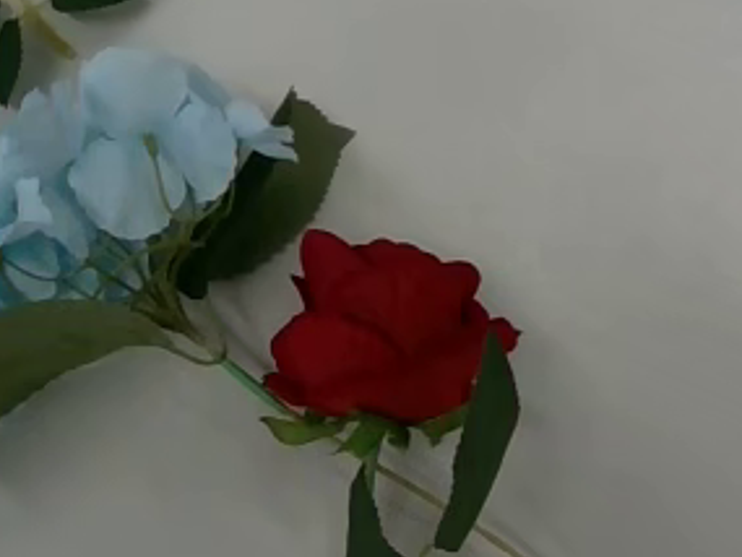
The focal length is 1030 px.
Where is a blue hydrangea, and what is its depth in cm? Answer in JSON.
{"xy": [66, 193], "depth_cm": 33.9}
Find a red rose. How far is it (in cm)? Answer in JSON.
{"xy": [399, 331], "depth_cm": 35.4}
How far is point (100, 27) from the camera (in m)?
0.45
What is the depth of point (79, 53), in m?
0.44
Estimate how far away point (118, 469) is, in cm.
38.4
